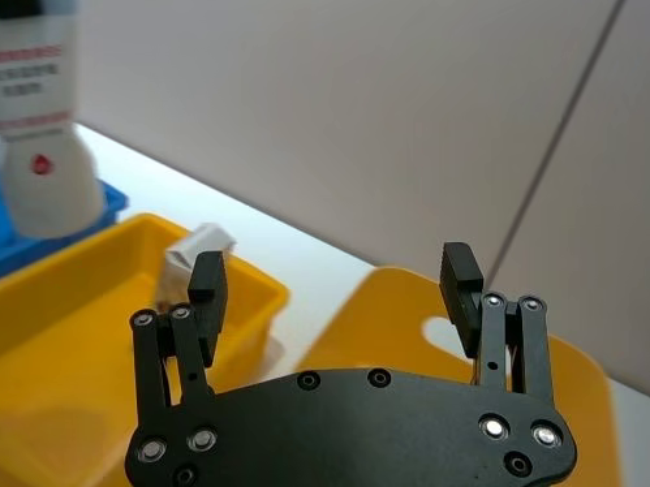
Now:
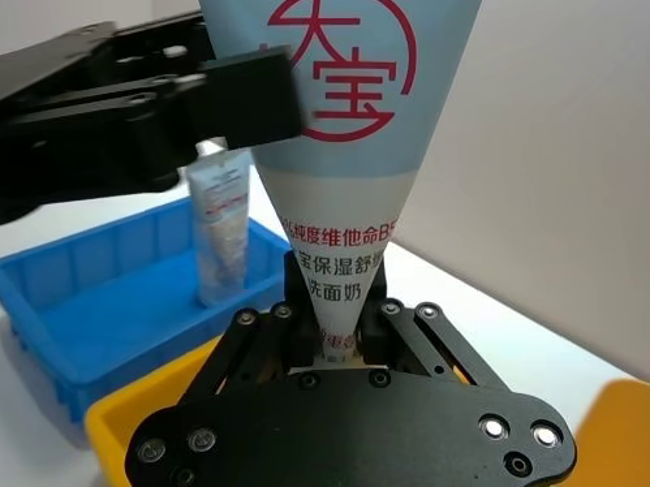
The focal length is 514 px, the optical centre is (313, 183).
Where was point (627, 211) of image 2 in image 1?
[399, 149]
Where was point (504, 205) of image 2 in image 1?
[307, 148]
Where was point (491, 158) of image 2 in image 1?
[295, 107]
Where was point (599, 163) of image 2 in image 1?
[378, 109]
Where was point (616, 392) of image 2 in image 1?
[377, 278]
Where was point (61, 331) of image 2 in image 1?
out of view
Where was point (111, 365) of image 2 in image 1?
out of view
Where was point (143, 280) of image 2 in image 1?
out of view
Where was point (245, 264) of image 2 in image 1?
hidden
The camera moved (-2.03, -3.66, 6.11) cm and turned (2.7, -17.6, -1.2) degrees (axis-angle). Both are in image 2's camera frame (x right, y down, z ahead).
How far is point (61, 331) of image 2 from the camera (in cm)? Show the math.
Same point in image 1: out of view, so can't triangulate
Depth: about 47.7 cm
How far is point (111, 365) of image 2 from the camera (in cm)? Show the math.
Same point in image 1: out of view, so can't triangulate
Depth: about 36.6 cm
